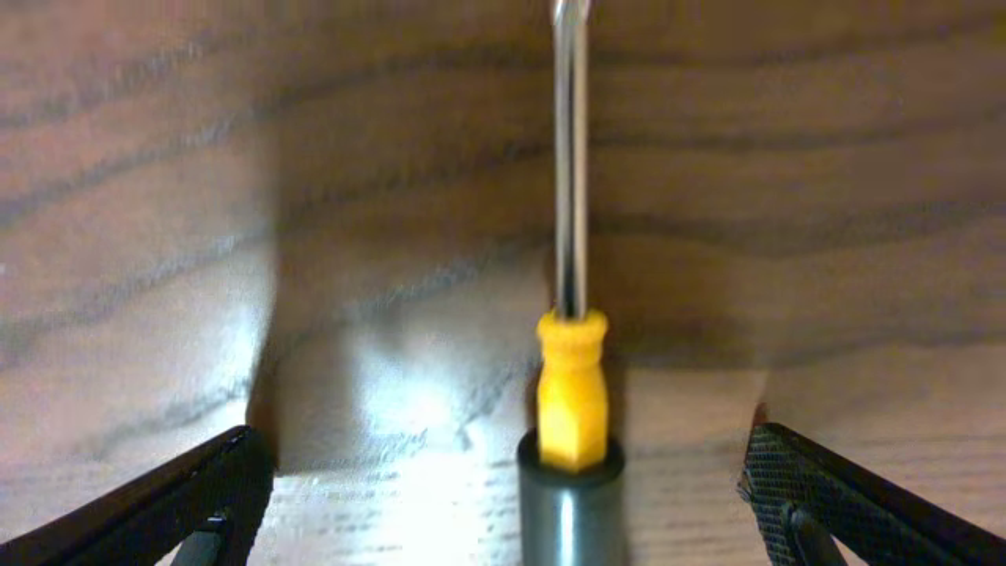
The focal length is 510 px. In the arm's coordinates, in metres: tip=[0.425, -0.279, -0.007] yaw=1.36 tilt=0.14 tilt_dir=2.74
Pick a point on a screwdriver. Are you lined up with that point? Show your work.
Screwdriver: at (572, 392)
Spot straight below the gripper: (497, 460)
Gap right in the picture ≈ 0.011 m
Gap up in the picture ≈ 0.022 m
Picture right, in the arm's axes = (cos(yaw), sin(yaw)) = (cos(1.36), sin(1.36)) = (0.209, 0.978)
Picture up, in the arm's axes = (-sin(yaw), cos(yaw)) = (-0.978, 0.209)
Move = gap right × picture right + gap up × picture up = 0.011 × (0.209, 0.978) + 0.022 × (-0.978, 0.209) = (-0.019, 0.015) m
Goal = tip + move = (0.425, -0.279) + (-0.019, 0.015) = (0.406, -0.264) m
Distance to move = √((-0.019)² + 0.015²) = 0.024 m
Lined up (within 0.02 m)? 0.024 ≥ 0.02, so no
